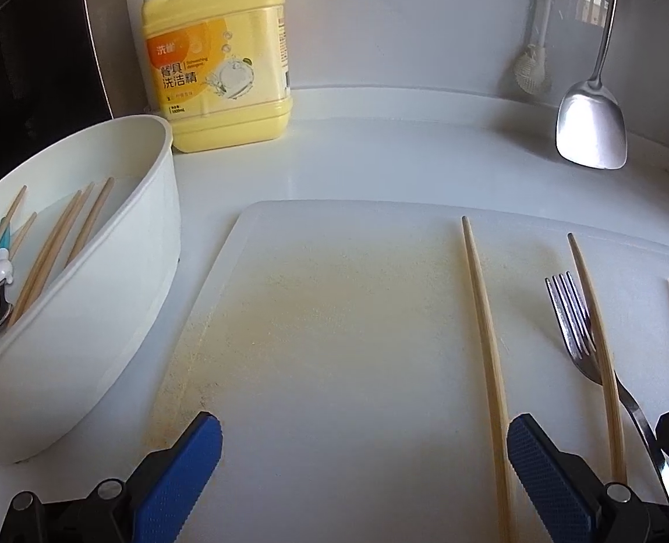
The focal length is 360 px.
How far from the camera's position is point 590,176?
0.970 ft

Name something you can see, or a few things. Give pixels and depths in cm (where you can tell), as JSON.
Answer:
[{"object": "white cutting board", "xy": [342, 346], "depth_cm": 15.4}, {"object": "yellow dish-soap bottle", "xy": [217, 49], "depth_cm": 27.0}, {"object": "brush", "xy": [534, 61], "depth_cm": 30.1}, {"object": "spoon", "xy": [3, 305]}, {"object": "white bowl", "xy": [92, 334], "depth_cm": 12.5}, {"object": "metal spatula", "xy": [593, 125], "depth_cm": 27.7}]

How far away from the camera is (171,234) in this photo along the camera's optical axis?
0.617 ft

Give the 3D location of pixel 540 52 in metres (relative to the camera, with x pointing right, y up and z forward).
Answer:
(0.216, 0.254, 0.293)

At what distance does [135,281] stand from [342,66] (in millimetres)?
329

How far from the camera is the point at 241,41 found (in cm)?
26.8

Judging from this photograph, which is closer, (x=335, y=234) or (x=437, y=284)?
(x=437, y=284)

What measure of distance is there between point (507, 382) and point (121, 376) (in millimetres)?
189

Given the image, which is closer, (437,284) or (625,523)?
(625,523)

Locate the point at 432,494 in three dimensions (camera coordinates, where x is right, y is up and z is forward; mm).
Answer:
(34, -78, 105)

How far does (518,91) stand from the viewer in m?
0.343

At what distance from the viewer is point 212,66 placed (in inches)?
11.05

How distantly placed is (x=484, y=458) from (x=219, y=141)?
1.160 ft

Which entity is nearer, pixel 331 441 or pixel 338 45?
pixel 331 441

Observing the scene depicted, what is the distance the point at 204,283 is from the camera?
19.1 centimetres

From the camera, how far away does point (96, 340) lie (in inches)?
5.06

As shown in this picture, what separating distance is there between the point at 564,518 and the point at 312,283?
152mm

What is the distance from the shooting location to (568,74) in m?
0.308
